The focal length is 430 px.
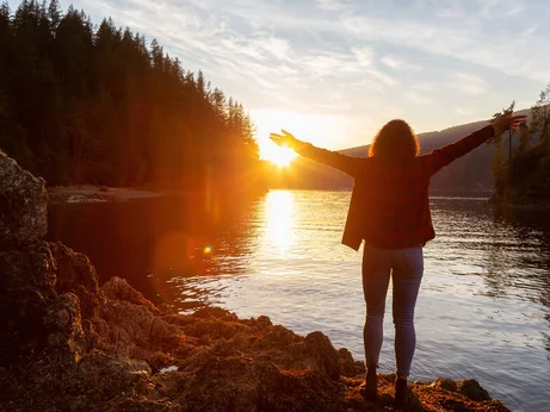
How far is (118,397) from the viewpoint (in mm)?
5594

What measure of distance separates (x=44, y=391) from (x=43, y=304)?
1367 mm

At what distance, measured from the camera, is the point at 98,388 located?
5862 millimetres

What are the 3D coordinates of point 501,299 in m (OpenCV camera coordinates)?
(10.61, 4.40, 21.10)

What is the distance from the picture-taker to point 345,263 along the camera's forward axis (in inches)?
1163

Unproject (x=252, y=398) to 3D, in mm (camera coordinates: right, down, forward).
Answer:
(-273, 2279, 5119)

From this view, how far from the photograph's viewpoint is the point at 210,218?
58402 millimetres

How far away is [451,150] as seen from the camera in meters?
5.68

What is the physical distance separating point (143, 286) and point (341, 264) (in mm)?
13694

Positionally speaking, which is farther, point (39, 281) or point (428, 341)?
point (428, 341)

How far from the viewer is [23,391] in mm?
5450

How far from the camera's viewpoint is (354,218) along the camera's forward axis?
220 inches

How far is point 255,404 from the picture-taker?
511cm

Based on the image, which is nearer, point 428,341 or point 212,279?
point 428,341

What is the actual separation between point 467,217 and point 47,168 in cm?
6826

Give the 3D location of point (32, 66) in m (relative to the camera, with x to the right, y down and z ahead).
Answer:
(-42.34, -24.51, 72.87)

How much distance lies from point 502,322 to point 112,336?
49.2ft

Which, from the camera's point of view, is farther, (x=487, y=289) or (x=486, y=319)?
(x=487, y=289)

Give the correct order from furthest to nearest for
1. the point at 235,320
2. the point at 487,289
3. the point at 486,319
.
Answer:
the point at 487,289
the point at 486,319
the point at 235,320

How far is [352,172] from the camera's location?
5.65 meters

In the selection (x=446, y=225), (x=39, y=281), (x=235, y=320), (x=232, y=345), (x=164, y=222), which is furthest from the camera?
(x=446, y=225)

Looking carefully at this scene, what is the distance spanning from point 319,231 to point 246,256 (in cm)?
1948

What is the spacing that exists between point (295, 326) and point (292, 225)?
130 ft
